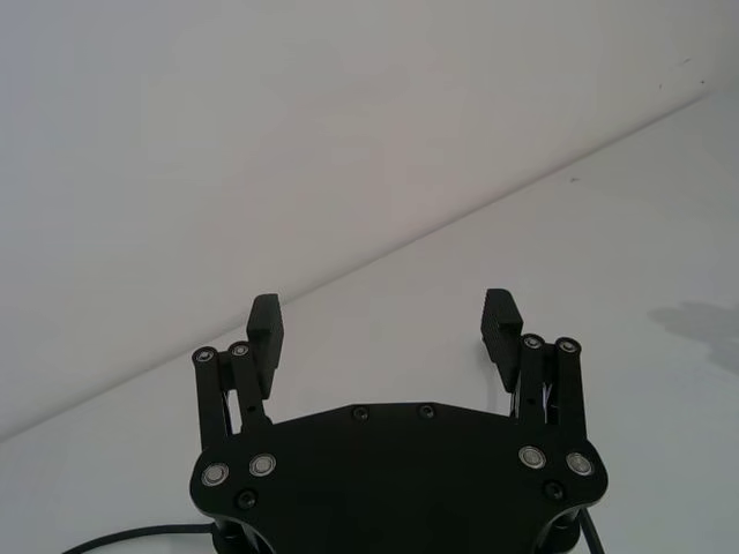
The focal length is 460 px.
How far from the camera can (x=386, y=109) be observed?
0.495 m

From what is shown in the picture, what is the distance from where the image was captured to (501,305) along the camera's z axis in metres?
0.172

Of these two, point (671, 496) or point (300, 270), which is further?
point (300, 270)

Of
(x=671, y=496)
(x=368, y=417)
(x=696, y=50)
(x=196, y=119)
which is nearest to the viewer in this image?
(x=368, y=417)

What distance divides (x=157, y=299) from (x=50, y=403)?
139mm

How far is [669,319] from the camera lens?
39.6cm

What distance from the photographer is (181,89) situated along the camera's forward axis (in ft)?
1.257

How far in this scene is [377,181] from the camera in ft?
1.788

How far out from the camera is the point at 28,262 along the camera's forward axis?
0.377 m

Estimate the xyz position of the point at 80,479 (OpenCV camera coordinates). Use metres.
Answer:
(-0.265, 0.185, 0.414)

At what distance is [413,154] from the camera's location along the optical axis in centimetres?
54.6

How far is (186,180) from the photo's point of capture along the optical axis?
42.9 centimetres

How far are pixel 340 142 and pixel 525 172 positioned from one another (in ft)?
1.028

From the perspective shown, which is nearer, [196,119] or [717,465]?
[717,465]

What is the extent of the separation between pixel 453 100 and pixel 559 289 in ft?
0.822

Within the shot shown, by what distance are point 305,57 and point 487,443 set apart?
40.6 cm

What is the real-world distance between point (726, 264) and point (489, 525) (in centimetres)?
46.7

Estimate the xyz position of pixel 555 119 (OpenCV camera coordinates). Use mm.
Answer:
(269, -229, 648)

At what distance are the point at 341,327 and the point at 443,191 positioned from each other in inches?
9.22

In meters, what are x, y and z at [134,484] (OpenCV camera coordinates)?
(-0.209, 0.184, 0.402)

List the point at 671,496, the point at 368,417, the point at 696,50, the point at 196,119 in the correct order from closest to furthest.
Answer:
the point at 368,417, the point at 671,496, the point at 196,119, the point at 696,50

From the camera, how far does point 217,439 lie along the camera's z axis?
0.130 m

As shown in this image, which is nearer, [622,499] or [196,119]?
[622,499]
